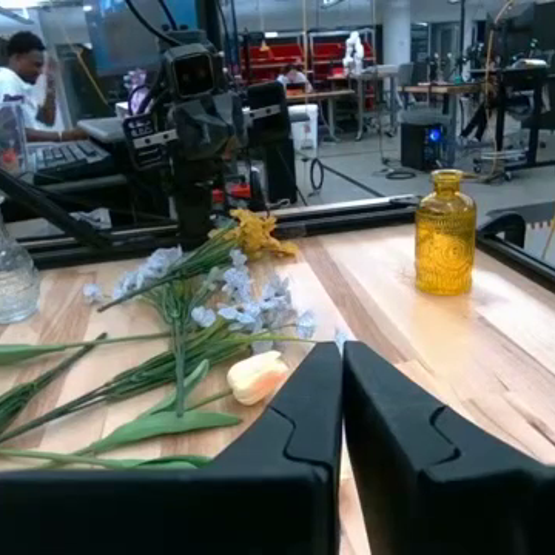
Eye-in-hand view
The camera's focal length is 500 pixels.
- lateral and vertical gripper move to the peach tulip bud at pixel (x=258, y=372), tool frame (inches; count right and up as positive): [-1.5, -5.6]
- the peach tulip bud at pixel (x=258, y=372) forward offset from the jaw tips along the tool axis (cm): 23.2
